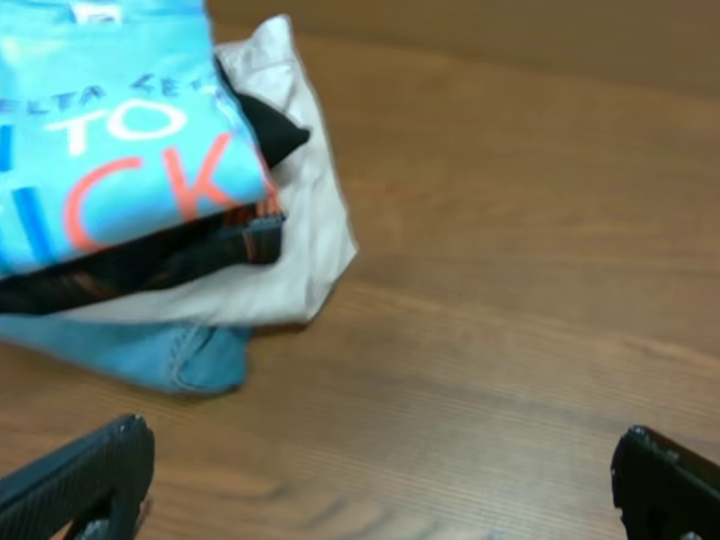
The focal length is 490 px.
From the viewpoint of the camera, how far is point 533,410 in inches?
13.17

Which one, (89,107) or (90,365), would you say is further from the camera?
(90,365)

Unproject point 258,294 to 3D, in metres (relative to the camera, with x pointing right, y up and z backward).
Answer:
(-0.070, -0.017, -0.344)

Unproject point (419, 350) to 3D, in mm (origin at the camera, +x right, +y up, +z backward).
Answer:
(45, -60, -364)

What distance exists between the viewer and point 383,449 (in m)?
0.321

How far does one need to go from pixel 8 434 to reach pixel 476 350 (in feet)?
1.063

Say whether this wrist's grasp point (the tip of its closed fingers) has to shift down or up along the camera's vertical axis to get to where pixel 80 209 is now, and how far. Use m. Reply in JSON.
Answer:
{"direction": "up", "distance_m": 0.063}

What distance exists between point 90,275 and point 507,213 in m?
0.337

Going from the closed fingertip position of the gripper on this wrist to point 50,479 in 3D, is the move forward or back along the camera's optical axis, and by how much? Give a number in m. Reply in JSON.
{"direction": "back", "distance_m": 0.025}

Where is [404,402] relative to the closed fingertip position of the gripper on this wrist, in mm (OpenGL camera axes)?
(27, -59, -245)

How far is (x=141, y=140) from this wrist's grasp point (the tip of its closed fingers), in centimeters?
22.2

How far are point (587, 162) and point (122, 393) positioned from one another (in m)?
0.466

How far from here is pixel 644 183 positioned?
0.468 metres

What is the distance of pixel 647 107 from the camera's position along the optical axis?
0.545m

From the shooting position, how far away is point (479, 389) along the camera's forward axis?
34.5 centimetres

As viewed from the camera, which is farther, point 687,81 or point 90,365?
point 687,81

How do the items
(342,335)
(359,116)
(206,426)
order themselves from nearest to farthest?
(206,426), (342,335), (359,116)

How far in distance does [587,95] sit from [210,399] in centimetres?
52.3

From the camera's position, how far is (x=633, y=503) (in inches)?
3.38

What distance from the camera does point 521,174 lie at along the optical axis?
47.7cm

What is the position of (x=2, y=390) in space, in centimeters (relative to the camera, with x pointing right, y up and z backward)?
(-24.7, -8.4, -34.9)

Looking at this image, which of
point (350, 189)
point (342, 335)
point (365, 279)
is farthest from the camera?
point (350, 189)

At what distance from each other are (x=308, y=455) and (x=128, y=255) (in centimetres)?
16.7

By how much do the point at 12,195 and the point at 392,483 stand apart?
0.262 meters

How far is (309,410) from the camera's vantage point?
33.8 cm

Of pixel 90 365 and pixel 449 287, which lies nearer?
pixel 90 365

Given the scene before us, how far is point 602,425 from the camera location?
0.327 m
